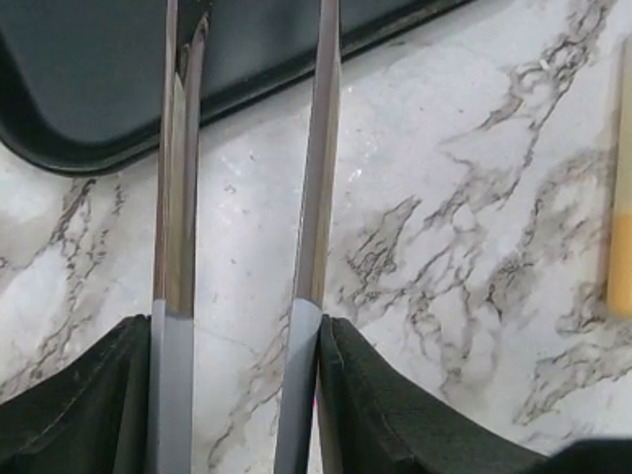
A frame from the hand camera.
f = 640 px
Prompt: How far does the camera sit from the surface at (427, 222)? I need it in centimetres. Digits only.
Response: 26.7

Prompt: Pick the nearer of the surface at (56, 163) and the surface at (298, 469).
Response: surface at (298, 469)

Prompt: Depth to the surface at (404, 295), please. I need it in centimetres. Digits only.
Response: 26.4

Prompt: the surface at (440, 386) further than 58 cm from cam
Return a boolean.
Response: false

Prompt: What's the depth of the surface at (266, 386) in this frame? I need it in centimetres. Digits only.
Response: 25.5

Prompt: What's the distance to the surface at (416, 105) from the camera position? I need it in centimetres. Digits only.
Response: 26.9

